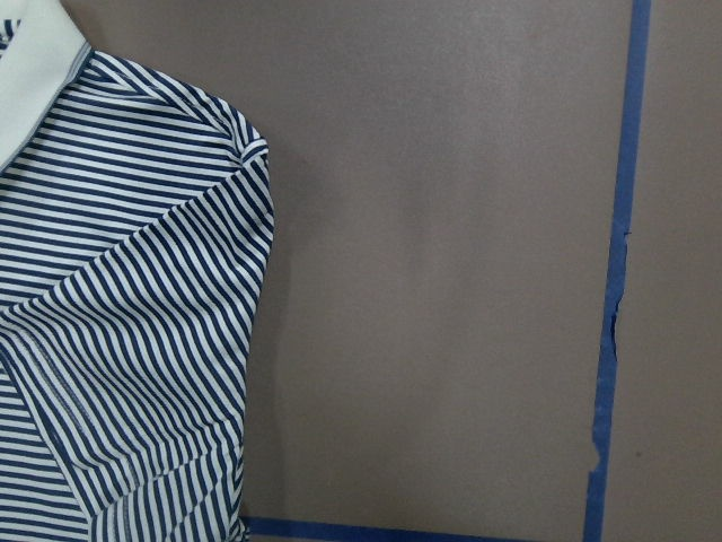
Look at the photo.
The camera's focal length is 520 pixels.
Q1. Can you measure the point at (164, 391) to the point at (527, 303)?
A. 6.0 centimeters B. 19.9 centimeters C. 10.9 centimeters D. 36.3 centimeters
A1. B

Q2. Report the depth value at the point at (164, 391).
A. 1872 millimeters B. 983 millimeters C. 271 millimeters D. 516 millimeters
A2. C

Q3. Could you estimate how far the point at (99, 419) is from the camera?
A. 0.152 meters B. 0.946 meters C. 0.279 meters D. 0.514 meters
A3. C

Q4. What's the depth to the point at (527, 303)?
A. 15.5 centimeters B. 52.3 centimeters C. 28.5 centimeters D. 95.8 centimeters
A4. C

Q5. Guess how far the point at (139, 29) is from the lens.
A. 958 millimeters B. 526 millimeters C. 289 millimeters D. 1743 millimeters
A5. C

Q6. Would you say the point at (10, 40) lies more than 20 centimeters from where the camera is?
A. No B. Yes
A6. B

